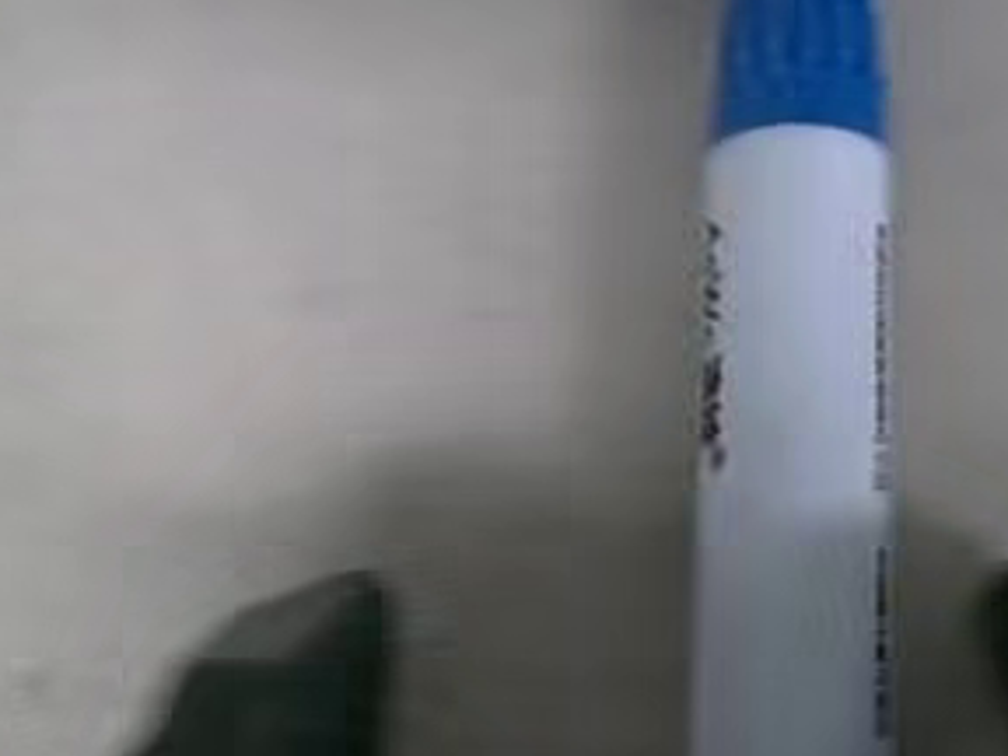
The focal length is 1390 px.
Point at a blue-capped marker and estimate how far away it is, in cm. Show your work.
Pixel: (796, 631)
Endpoints: (695, 542), (895, 548)
Span in pixels = √((895 − 695)² + (548 − 542)²) = 200 px
True span ≈ 1.4 cm
Distance = focal length × true span / span in pixels = 1390 × 1.4 / 200 = 9.7 cm
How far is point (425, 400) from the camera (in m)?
0.110
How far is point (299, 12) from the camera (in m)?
0.116
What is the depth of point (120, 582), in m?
0.108
